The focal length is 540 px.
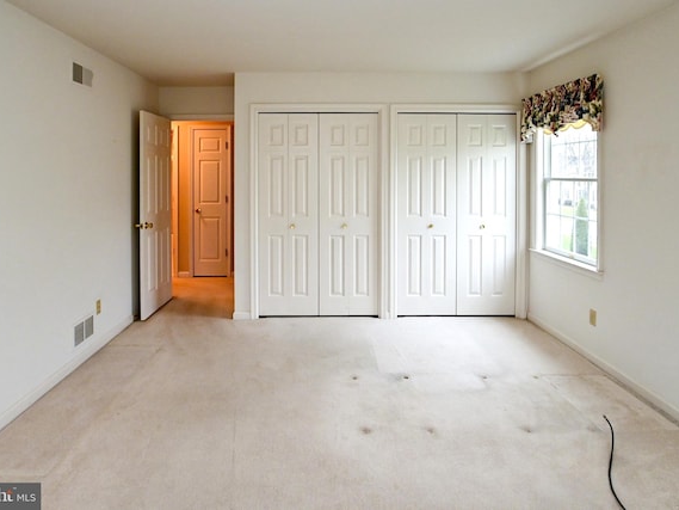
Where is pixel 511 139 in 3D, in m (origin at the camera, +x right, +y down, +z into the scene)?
(1.64, -1.10, 5.12)

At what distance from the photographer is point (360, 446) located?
2635mm

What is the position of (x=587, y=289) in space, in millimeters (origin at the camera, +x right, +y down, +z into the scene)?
(1856, 259, 4025)

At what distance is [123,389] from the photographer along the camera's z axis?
3398 mm

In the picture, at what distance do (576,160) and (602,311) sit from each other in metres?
1.23

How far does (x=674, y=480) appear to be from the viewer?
2325 millimetres

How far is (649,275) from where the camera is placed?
10.7 ft

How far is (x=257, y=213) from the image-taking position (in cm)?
512

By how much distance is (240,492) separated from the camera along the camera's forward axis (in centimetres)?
223

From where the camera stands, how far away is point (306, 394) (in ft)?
10.9

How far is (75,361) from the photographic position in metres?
3.79

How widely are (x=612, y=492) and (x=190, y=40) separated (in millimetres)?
3707

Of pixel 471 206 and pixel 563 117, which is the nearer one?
pixel 563 117

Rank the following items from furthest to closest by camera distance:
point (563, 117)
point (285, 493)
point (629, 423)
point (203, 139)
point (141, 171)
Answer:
point (203, 139) > point (141, 171) > point (563, 117) > point (629, 423) > point (285, 493)

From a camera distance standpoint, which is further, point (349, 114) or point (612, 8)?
point (349, 114)

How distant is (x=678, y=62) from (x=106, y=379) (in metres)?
3.96

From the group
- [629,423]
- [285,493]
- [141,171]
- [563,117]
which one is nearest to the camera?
[285,493]

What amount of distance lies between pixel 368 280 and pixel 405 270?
37 cm

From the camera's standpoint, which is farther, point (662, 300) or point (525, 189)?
point (525, 189)

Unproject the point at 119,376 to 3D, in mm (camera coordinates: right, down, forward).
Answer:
(-1479, 820, 3629)

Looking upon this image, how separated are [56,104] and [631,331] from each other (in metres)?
4.01

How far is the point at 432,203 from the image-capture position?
5167 mm

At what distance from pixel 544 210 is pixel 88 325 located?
13.0 feet
